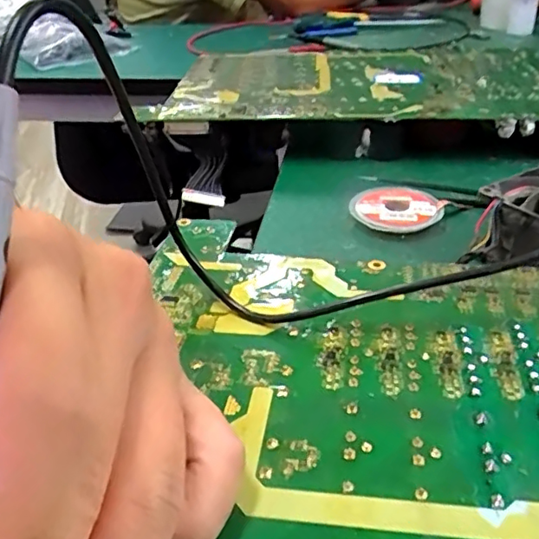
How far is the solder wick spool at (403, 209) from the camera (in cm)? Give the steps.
Edge pixels: (348, 208), (444, 212)
Actual size: about 5.8 cm
Size in the image = sqrt((444 - 348)^2 + (212 - 208)^2) = 96 px
Focal length: about 580 px
Distance = focal length * actual size / size in the image = 580 * 5.8 / 96 = 35.0 cm
